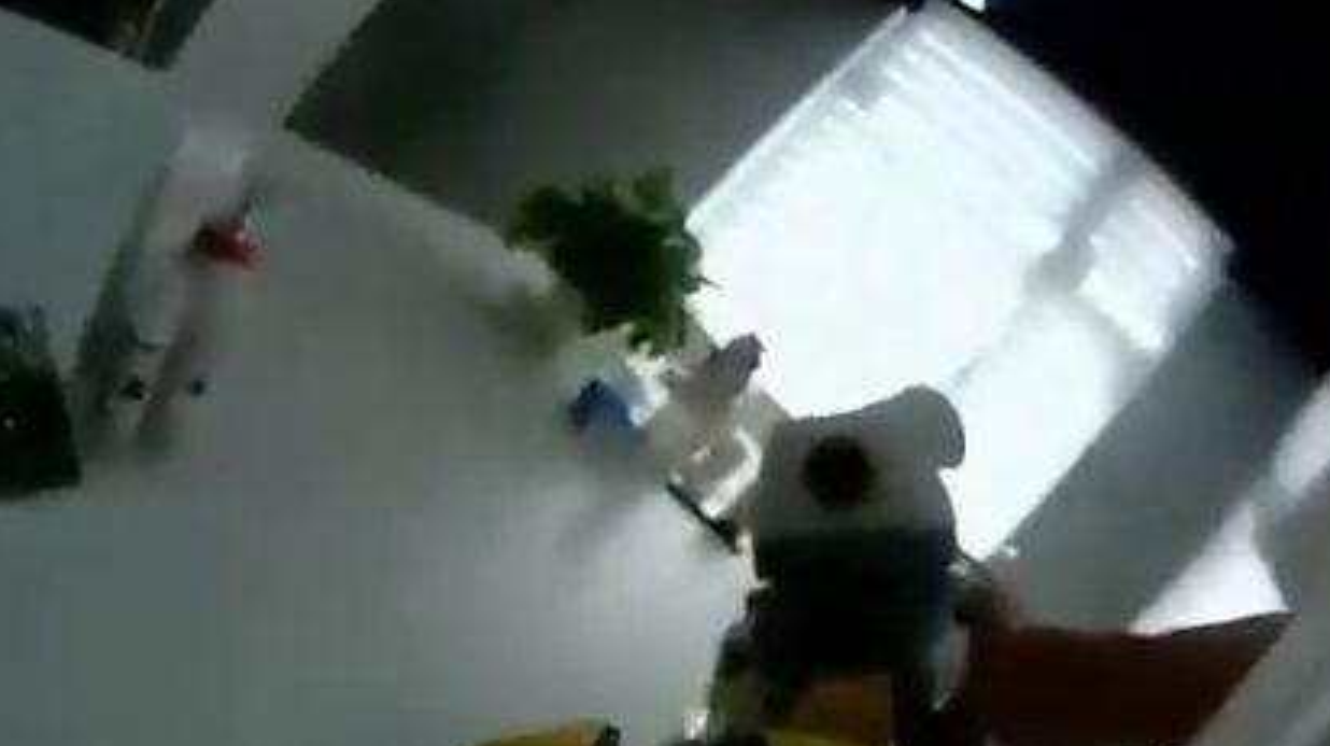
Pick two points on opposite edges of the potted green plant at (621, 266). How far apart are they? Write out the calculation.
Actual size: about 27.8 cm
Endpoints: (552, 277), (703, 255)
Apparent size = sqrt((703 - 552)^2 + (277 - 255)^2) = 153 px
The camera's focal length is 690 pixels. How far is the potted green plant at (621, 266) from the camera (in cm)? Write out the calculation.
Depth = focal length * actual size / apparent size = 690 * 27.8 / 153 = 125.4 cm
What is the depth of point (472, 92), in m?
2.782
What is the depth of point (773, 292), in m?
2.499
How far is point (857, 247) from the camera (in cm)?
243.0
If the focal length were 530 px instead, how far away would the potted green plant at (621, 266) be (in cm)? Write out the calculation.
Depth = focal length * actual size / apparent size = 530 * 27.8 / 153 = 96.3 cm
